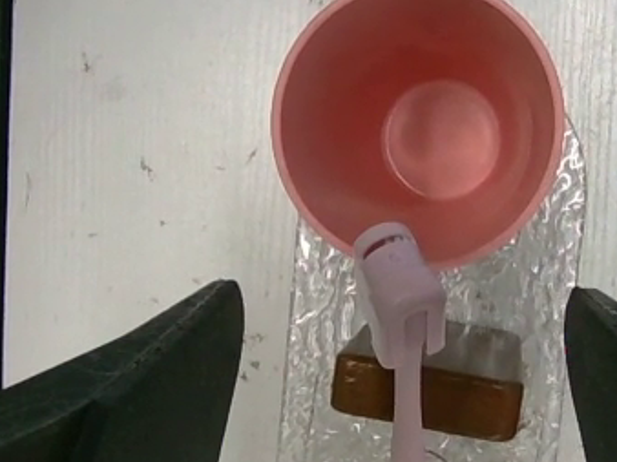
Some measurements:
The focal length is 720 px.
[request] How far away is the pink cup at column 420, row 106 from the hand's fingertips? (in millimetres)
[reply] Estimated at 157 mm.
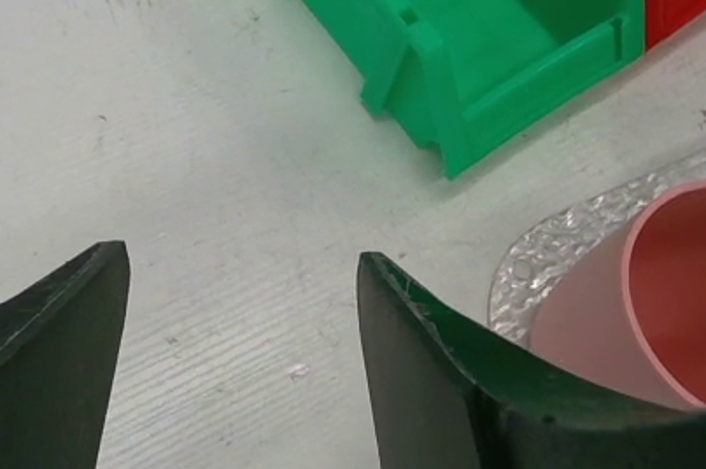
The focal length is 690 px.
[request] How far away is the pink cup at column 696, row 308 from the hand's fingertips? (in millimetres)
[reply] Estimated at 216 mm.
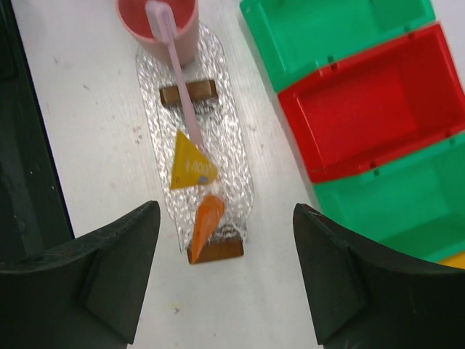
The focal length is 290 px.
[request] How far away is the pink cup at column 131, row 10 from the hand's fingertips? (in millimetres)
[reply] Estimated at 258 mm.
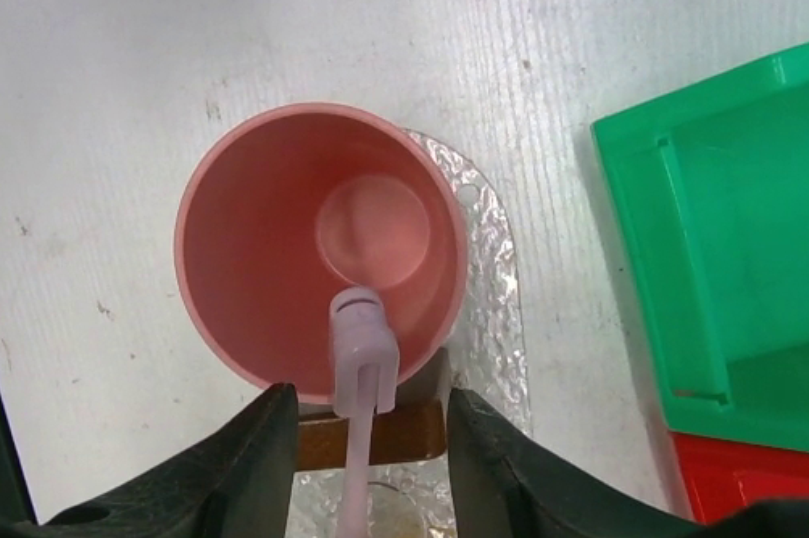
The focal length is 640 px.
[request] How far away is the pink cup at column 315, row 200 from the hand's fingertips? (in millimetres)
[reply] Estimated at 134 mm.
